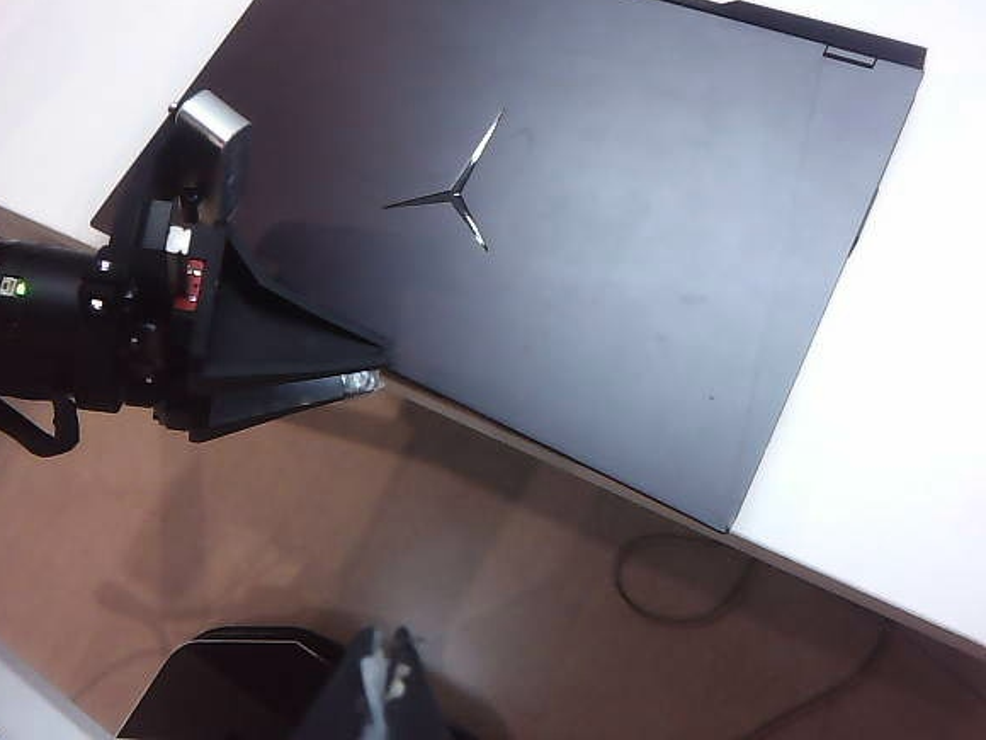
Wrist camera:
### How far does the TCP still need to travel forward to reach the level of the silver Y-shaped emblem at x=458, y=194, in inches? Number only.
12.2

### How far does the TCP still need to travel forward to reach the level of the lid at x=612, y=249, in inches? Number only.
10.8

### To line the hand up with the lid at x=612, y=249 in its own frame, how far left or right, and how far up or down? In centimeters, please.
8.0 right; 7.8 down

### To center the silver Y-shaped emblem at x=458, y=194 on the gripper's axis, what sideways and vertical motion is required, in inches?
0.2 right; 2.6 down

